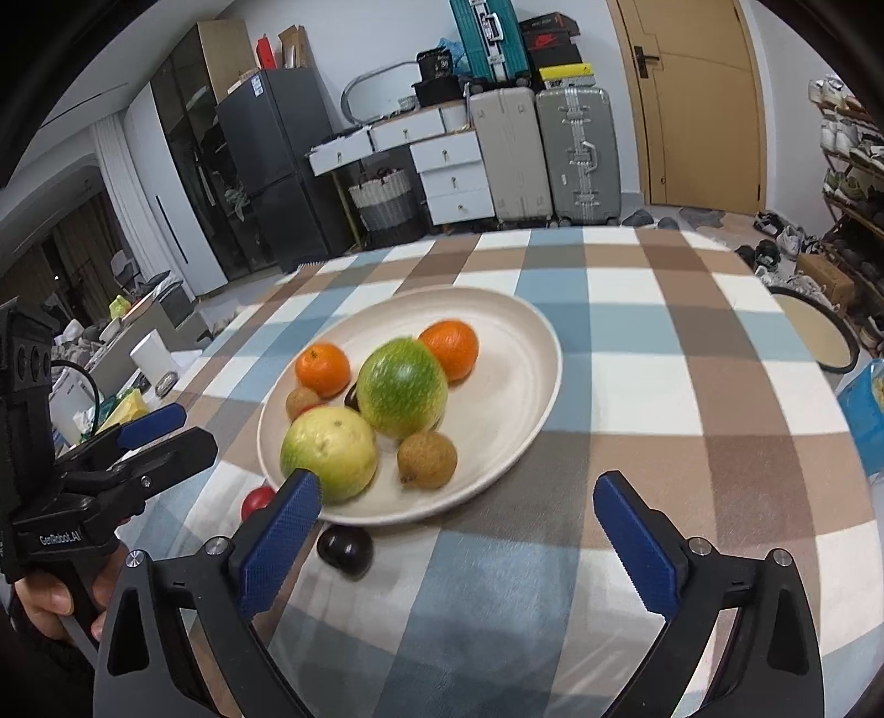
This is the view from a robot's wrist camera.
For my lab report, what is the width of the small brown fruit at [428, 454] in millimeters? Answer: 31 mm
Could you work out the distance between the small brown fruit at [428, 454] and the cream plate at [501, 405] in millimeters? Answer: 67 mm
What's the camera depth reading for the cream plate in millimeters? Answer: 216 mm
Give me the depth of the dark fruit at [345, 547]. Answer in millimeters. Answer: 146 mm
